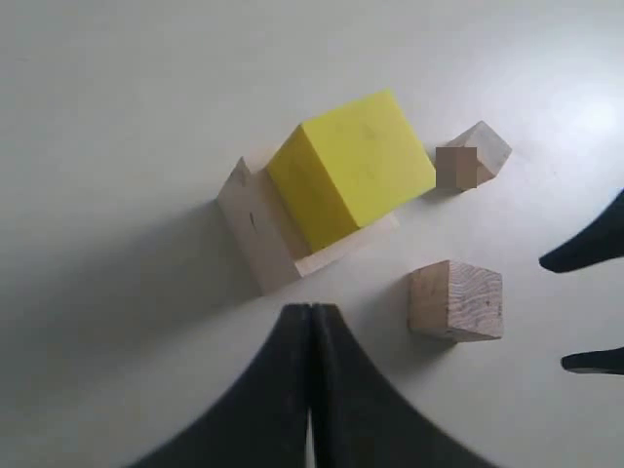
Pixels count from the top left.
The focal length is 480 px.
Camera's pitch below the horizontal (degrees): 63
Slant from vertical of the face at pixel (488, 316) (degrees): 90
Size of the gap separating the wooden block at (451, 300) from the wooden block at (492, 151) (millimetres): 87
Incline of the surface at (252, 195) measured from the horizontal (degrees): 89
